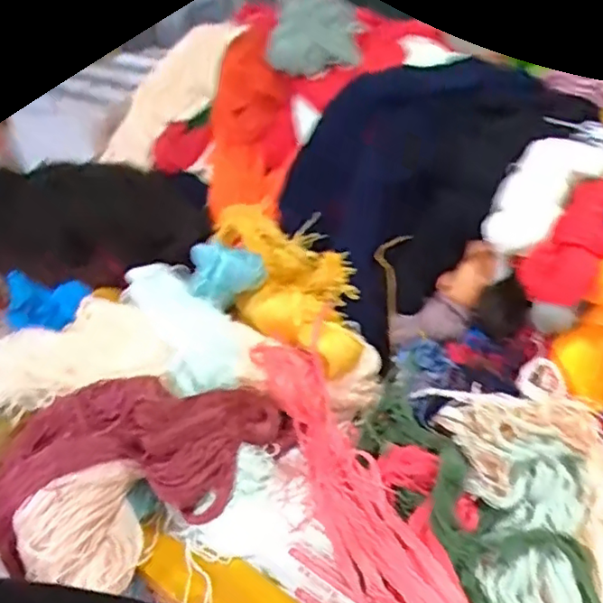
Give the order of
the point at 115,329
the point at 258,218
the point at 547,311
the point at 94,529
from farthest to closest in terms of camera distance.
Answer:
the point at 258,218
the point at 115,329
the point at 547,311
the point at 94,529

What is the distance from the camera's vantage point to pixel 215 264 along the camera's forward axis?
69.8cm

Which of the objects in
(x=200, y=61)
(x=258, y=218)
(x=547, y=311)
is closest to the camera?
(x=547, y=311)

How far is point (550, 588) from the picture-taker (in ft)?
1.611

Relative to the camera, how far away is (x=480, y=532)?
540mm

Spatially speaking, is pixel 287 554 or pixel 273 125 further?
pixel 273 125

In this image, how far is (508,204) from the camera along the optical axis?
660 mm

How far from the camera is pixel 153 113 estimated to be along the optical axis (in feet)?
3.236

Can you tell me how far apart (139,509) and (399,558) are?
0.811 ft

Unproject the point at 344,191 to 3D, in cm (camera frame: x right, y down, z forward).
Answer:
(5.3, -13.5, 76.4)

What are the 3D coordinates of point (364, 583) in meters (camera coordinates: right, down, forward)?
(0.054, 0.241, 0.530)

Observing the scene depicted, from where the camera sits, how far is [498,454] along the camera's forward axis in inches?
21.74

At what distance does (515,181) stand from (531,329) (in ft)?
0.520

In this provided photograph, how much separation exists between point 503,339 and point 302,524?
27.6cm

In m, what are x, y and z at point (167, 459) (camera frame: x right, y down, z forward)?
(-0.119, 0.140, 0.550)

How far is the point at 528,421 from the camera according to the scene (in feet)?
1.869

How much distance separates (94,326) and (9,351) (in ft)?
0.343

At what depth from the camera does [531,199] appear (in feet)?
2.165

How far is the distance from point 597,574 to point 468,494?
0.115m

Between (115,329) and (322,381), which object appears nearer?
(322,381)

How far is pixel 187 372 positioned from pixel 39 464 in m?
0.156

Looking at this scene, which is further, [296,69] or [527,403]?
[296,69]

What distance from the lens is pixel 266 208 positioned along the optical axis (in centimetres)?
86.7
